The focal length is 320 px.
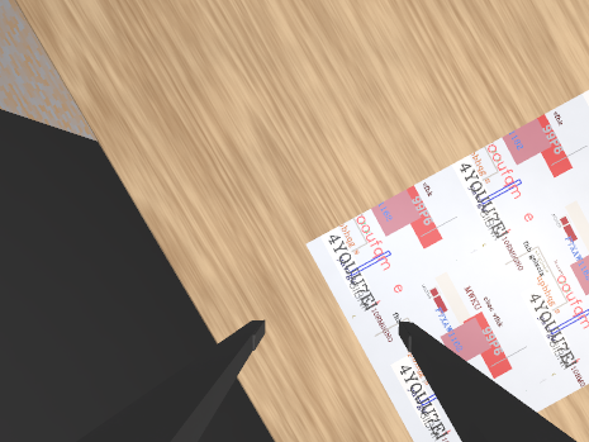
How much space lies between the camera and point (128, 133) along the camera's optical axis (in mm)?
269

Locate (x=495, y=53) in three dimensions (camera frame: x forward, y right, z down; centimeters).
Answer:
(23.3, 16.2, -13.4)

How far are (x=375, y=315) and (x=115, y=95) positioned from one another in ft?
0.883

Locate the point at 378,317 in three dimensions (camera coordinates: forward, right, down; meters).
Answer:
(0.245, 0.069, 0.078)

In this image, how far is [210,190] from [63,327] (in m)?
0.370

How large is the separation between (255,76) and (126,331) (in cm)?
50.0

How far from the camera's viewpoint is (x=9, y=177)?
54.3cm

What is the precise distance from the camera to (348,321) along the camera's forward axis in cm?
24.8

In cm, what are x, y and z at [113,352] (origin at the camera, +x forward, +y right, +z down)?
(52.5, -27.1, 20.3)

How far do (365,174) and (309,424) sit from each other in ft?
0.677

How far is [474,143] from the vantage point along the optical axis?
0.235 meters

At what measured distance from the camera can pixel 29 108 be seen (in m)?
1.313

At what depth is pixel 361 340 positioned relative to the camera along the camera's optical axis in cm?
24.7

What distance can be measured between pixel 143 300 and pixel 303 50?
0.575m

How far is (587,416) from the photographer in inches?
8.86

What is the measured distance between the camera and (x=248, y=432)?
2.336 feet

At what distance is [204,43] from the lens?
0.857 ft
